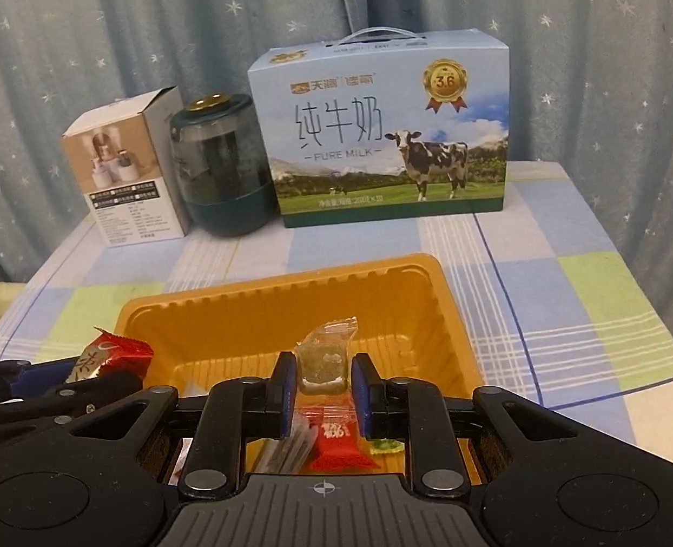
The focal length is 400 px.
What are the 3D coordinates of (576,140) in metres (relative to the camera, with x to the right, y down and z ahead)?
(0.416, -0.227, 0.585)

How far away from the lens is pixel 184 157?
0.419m

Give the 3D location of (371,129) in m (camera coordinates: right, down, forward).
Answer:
(0.038, -0.151, 0.409)

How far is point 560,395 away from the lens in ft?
0.905

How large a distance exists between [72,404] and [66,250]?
53.2 centimetres

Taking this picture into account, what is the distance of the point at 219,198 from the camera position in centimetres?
44.6

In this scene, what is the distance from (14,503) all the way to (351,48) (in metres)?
0.438

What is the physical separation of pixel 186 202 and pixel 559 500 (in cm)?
48.6

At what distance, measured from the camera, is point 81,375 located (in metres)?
0.166

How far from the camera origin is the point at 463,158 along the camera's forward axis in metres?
0.422

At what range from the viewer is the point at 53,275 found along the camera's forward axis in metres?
0.494

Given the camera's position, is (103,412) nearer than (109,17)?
Yes

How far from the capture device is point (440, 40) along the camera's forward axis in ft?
1.219

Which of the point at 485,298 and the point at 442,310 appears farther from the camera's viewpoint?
the point at 485,298

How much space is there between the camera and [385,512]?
0.051 metres

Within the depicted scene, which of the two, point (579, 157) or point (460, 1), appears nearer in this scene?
point (460, 1)

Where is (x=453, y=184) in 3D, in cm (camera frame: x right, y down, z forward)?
(13.4, -10.1, 44.4)

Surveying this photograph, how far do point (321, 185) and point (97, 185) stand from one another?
29.8 centimetres

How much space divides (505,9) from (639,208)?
493 millimetres

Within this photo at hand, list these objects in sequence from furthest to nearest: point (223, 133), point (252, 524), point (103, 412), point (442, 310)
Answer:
1. point (223, 133)
2. point (442, 310)
3. point (103, 412)
4. point (252, 524)

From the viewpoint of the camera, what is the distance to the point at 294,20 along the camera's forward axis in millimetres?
456

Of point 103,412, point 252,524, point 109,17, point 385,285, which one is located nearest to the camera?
point 252,524

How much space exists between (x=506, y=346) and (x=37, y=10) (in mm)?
882
